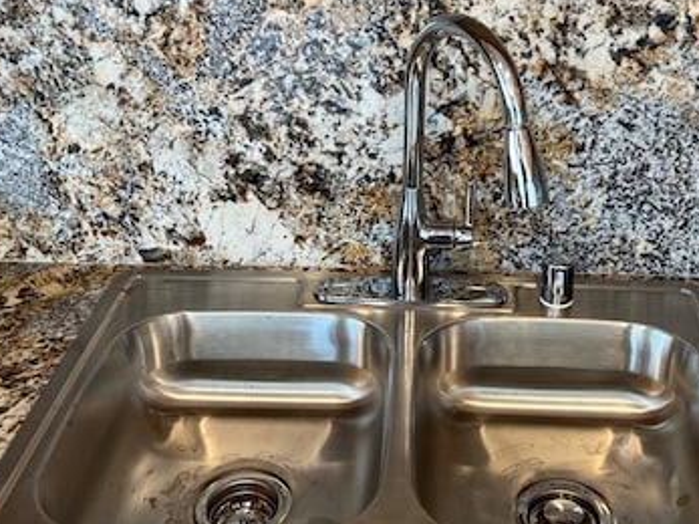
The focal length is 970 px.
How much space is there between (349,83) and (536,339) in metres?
0.43

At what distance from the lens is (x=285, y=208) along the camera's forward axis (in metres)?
1.37

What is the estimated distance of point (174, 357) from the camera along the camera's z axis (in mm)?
1368

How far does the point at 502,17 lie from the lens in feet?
4.00

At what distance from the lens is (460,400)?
132 centimetres

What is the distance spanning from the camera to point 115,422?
4.19ft

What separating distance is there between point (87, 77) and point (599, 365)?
79cm

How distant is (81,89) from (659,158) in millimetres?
786

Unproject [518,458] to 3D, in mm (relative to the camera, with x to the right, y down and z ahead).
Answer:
(217, 249, 1249)

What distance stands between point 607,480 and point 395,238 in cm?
41

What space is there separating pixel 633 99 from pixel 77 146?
76 centimetres

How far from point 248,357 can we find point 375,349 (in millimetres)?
186

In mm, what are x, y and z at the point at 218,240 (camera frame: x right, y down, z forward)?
(-186, -32, 1403)

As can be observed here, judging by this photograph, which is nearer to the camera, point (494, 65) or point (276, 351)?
point (494, 65)

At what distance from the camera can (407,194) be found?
4.11ft

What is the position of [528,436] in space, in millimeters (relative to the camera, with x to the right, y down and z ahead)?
(235, 227, 1278)

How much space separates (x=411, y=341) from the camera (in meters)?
1.27

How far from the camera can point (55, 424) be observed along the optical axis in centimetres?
112

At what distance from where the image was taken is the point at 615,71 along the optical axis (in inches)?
48.6

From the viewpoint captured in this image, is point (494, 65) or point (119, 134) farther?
point (119, 134)

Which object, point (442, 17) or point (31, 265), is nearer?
point (442, 17)
